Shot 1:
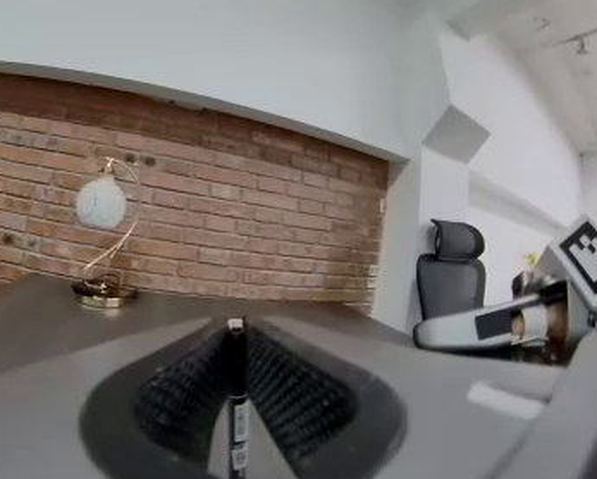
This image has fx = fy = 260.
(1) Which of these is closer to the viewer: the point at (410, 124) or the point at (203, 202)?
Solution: The point at (203, 202)
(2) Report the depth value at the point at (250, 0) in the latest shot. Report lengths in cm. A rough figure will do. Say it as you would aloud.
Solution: Seventy-two centimetres
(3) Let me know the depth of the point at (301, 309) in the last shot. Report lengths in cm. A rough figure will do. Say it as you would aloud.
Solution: Ninety-seven centimetres
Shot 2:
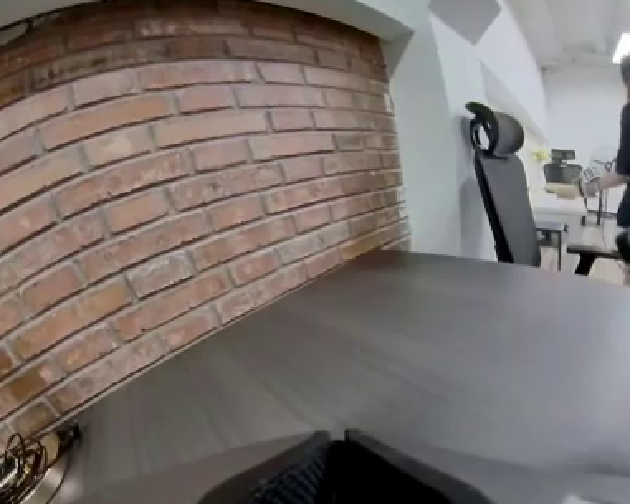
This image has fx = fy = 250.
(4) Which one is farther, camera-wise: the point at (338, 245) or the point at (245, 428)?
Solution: The point at (338, 245)
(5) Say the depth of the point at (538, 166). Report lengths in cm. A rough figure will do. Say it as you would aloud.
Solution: One hundred thirty-seven centimetres
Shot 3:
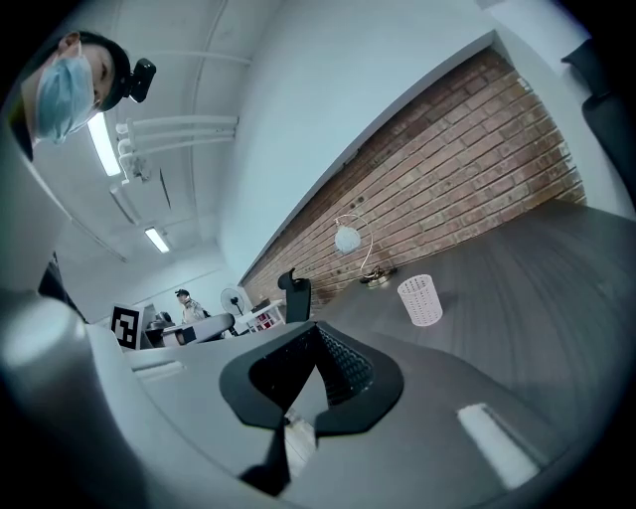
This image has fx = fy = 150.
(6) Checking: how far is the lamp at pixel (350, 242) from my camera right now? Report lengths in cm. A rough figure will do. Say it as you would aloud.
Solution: Seventy-two centimetres
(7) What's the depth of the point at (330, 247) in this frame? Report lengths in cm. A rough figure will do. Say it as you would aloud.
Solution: One hundred twelve centimetres
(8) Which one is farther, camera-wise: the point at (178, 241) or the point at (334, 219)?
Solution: The point at (178, 241)
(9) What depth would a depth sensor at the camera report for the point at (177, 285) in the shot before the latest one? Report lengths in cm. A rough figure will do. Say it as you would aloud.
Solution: Forty-three centimetres
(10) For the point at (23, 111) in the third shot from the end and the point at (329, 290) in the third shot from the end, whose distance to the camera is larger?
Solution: The point at (329, 290) in the third shot from the end
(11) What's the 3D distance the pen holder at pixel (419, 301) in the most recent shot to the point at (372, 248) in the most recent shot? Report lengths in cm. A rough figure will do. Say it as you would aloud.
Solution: Sixty-two centimetres
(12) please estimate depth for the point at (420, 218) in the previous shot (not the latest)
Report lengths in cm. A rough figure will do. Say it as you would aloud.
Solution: Eighty-five centimetres
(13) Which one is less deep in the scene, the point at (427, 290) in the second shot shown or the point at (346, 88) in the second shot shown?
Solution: The point at (427, 290) in the second shot shown
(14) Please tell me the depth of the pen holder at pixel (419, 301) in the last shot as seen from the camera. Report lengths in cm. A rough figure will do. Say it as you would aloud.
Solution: Twenty-nine centimetres
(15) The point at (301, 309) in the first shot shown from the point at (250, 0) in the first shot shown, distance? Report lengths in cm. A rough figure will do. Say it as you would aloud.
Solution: One hundred eighteen centimetres
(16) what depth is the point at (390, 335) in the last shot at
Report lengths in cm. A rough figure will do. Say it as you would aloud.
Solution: Thirty-three centimetres
